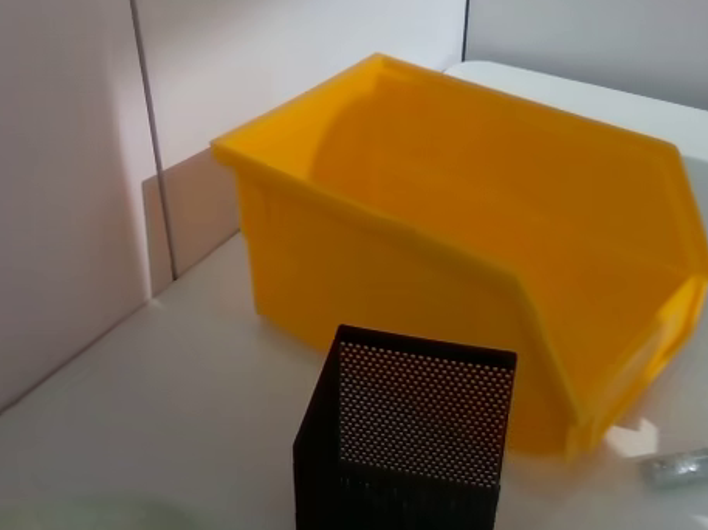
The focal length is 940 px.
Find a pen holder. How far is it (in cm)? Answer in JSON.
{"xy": [403, 499], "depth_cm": 32.5}
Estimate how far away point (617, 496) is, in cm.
44.2
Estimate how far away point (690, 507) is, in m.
0.44
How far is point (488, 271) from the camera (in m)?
0.39
